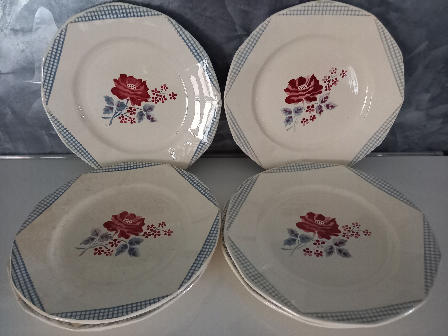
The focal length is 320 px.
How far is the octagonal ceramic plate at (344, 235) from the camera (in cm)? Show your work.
Edge pixels: (223, 248), (439, 248)
Actual size ≈ 25.7 cm
Size in pixels = 439 − 223 = 216 px
Distance from the camera = focal length × actual size ÷ size in pixels = 320 × 25.7 ÷ 216 = 38.1 cm
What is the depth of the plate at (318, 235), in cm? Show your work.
Edge pixels: (224, 247), (439, 247)
Actual size ≈ 25.6 cm
Size in pixels = 439 − 224 = 215 px
Distance from the camera = focal length × actual size ÷ size in pixels = 320 × 25.6 ÷ 215 = 38.1 cm
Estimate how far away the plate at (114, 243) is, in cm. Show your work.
Edge pixels: (13, 243), (216, 243)
Actual size ≈ 24.4 cm
Size in pixels = 216 − 13 = 203 px
Distance from the camera = focal length × actual size ÷ size in pixels = 320 × 24.4 ÷ 203 = 38.5 cm
